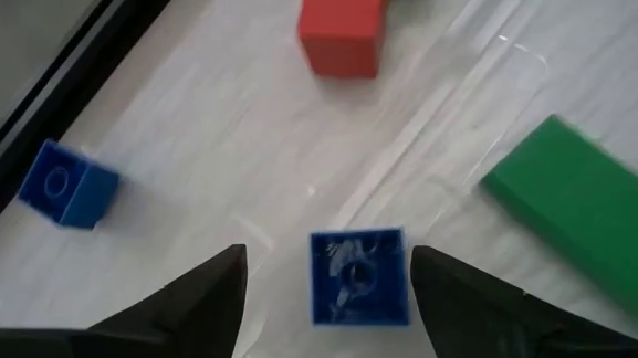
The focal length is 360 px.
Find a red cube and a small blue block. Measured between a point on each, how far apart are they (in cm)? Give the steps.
Red cube: at (342, 23), depth ≈ 13.3 cm
Small blue block: at (69, 187), depth ≈ 17.0 cm
Gap in the image plane ≈ 13.8 cm
Depth gap = 17.0 - 13.3 = 3.7 cm
Straight-line distance = √(gap in the image plane² + depth gap²) = √(13.8² + 3.7²) = 14.3 cm
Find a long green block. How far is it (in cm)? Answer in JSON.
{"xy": [561, 186], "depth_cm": 11.6}
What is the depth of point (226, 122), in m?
0.17
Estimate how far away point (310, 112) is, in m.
0.16
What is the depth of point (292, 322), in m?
0.15
